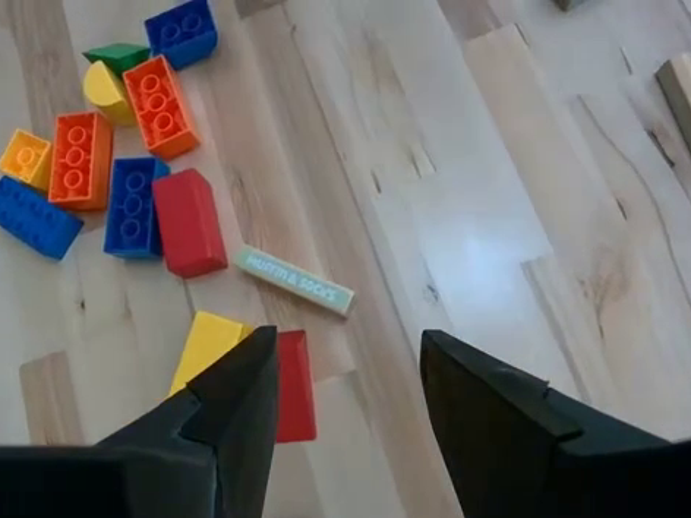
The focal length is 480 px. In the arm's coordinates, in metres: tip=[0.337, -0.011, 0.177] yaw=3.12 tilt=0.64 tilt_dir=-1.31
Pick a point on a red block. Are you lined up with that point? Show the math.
Red block: pixel (188, 218)
Going straight down, the gripper lands at: (386, 375)
Offset right in the picture ≈ -0.114 m
Offset up in the picture ≈ 0.092 m
Picture right, in the arm's axes = (cos(yaw), sin(yaw)) = (cos(3.12), sin(3.12)) = (-1.000, 0.022)
Picture up, in the arm's axes = (-sin(yaw), cos(yaw)) = (-0.022, -1.000)
Move = offset right × picture right + offset up × picture up = -0.114 × (-1.000, 0.022) + 0.092 × (-0.022, -1.000) = (0.112, -0.095) m
New position = tip + move = (0.337, -0.011) + (0.112, -0.095) = (0.449, -0.106) m
Length of the move = √(0.112² + (-0.095)²) = 0.147 m
Lined up (within 0.02 m)? 0.147 ≥ 0.02, so no
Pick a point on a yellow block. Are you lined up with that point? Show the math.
Yellow block: pixel (217, 334)
Going straight down, the gripper lands at: (386, 375)
Offset right in the picture ≈ -0.092 m
Offset up in the picture ≈ 0.022 m
Picture right, in the arm's axes = (cos(yaw), sin(yaw)) = (cos(3.12), sin(3.12)) = (-1.000, 0.022)
Picture up, in the arm's axes = (-sin(yaw), cos(yaw)) = (-0.022, -1.000)
Move = offset right × picture right + offset up × picture up = -0.092 × (-1.000, 0.022) + 0.022 × (-0.022, -1.000) = (0.092, -0.024) m
New position = tip + move = (0.337, -0.011) + (0.092, -0.024) = (0.429, -0.035) m
Length of the move = √(0.092² + (-0.024)²) = 0.095 m
Lined up (within 0.02 m)? 0.095 ≥ 0.02, so no
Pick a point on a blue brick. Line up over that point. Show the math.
Blue brick: pixel (18, 209)
Going straight down, the gripper lands at: (386, 375)
Offset right in the picture ≈ -0.241 m
Offset up in the picture ≈ 0.108 m
Picture right, in the arm's axes = (cos(yaw), sin(yaw)) = (cos(3.12), sin(3.12)) = (-1.000, 0.022)
Picture up, in the arm's axes = (-sin(yaw), cos(yaw)) = (-0.022, -1.000)
Move = offset right × picture right + offset up × picture up = -0.241 × (-1.000, 0.022) + 0.108 × (-0.022, -1.000) = (0.239, -0.113) m
New position = tip + move = (0.337, -0.011) + (0.239, -0.113) = (0.576, -0.124) m
Length of the move = √(0.239² + (-0.113)²) = 0.264 m
Already lined up (within 0.02 m)? 0.264 ≥ 0.02, so no
